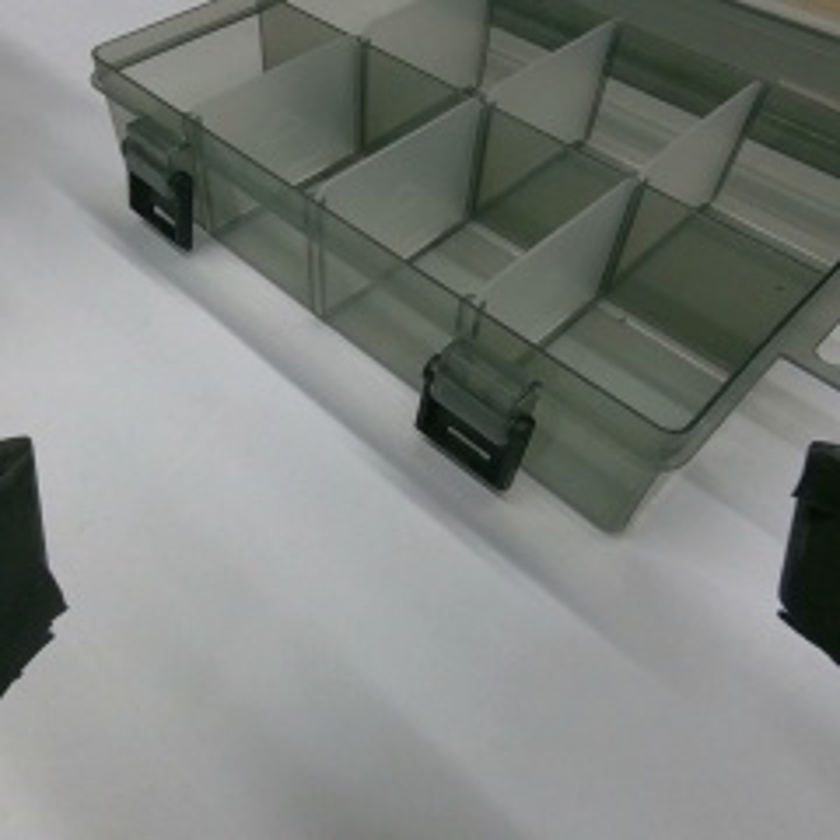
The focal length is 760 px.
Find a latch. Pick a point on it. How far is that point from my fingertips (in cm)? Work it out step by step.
Where the fingertips would meet: at (408, 463), depth ≈ 11.2 cm
Latch: at (477, 421), depth ≈ 16.2 cm
Forward = object depth − fingertip depth = 16.2 − 11.2 = 5.0 cm
Right of the fingertips ≈ 1.9 cm
Down from the fingertips ≈ -0.6 cm
Straight-line distance = √(forward² + right² + down²) = √(5.0² + 1.9² + (-0.6)²) = 5.4 cm
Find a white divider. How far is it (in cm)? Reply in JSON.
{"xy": [547, 96], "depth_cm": 22.9}
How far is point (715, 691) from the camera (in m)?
0.15
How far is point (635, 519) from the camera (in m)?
0.17
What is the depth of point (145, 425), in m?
0.19
